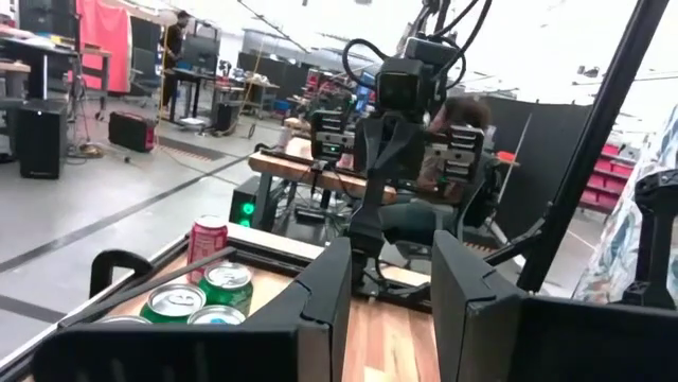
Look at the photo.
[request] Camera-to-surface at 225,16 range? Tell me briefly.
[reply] Roughly 5.22 metres from the viewpoint.
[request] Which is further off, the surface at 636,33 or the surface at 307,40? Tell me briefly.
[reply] Probably the surface at 307,40.
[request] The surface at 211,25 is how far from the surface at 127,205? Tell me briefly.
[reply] Looks like 3.53 metres.
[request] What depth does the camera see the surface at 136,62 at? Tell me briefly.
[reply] Its depth is about 5.20 metres.
